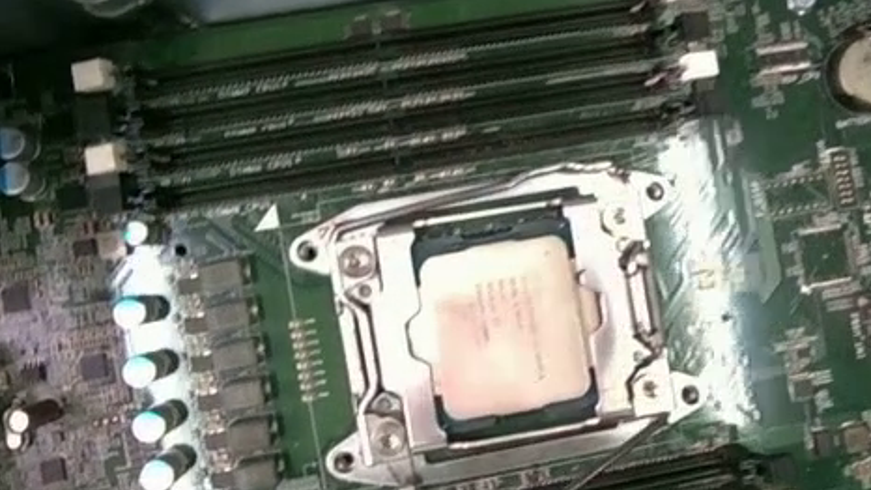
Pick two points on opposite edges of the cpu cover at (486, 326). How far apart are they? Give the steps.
Physical span: about 8.2 cm
Edges: (346, 352), (654, 297)
Apparent span = sqrt((654 - 346)^2 + (352 - 297)^2) = 313 px
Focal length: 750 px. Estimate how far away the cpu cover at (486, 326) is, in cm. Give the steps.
Depth = focal length * physical span / apparent span = 750 * 8.2 / 313 = 19.6 cm
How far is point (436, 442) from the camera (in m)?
0.19
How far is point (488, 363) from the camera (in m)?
0.19
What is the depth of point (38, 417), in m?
0.18
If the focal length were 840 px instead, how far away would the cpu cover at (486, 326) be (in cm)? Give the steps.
Depth = focal length * physical span / apparent span = 840 * 8.2 / 313 = 22.0 cm
